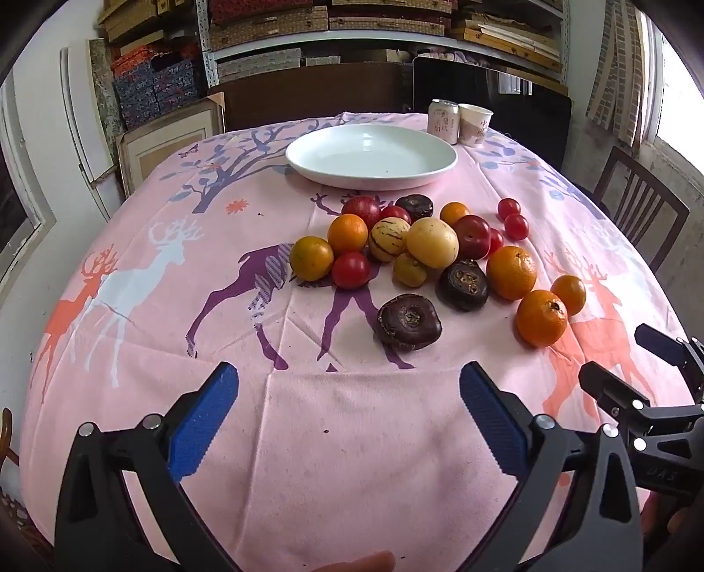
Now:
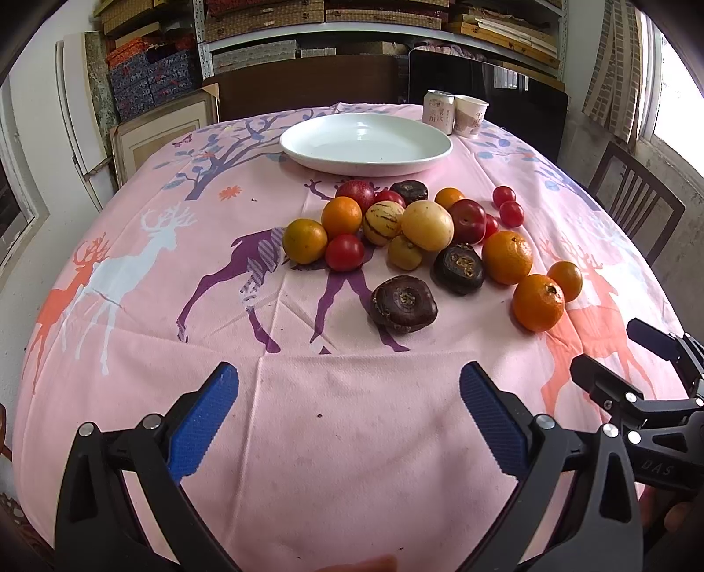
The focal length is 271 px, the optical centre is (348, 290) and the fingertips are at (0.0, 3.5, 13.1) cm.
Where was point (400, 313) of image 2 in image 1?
[405, 332]
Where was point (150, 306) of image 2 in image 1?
[159, 321]
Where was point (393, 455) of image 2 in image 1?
[395, 469]
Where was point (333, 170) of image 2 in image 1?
[339, 184]
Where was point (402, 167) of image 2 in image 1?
[408, 181]
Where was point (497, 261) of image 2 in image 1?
[502, 277]
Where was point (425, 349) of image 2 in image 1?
[429, 366]
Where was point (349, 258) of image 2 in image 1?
[355, 275]
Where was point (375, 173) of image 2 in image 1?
[381, 187]
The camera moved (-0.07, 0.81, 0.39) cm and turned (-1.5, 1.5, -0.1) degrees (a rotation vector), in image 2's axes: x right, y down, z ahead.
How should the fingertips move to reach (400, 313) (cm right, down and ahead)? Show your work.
In image 1: (405, 332)
Lens distortion: small
With the camera's turn undone = (405, 332) rotated by (1.5, -1.5, 0.1) degrees = (397, 325)
Shift in y = 325 − 313 = 12 px
Pixels from centre = 325 − 290 = 35 px
Depth = (focal length × move down − pixels from centre × move ahead) / shift = (271 × 0.81 − 35 × 0.39) / 12 = (219.51 − 13.65) / 12 = 205.86 / 12 = 17.2 cm
Right of the camera = (x − centre x) × depth / focal length = (400 − 348) × 17.2 / 271 = 3.3 cm
Down from the camera = (y − centre y) × depth / focal length = (313 − 290) × 17.2 / 271 = 1.5 cm
Offset = (right, down, depth) − fingertips = (3.3, 1.5, 17.2) − (0.0, 3.5, 13.1) = (3.3, -2.0, 4.1) cm
Would the fingertips close on that exact spot? no
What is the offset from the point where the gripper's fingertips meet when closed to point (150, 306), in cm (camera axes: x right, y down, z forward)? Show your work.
In image 1: (159, 321)
Lens distortion: too large to triangulate
Depth ≈ 19.6 cm
Right of the camera ≈ -17.7 cm
Down from the camera ≈ 1.5 cm
Offset = (right, down, depth) − fingertips = (-17.7, 1.5, 19.6) − (0.0, 3.5, 13.1) = (-17.7, -2.0, 6.5) cm
Would the fingertips close on that exact spot? no
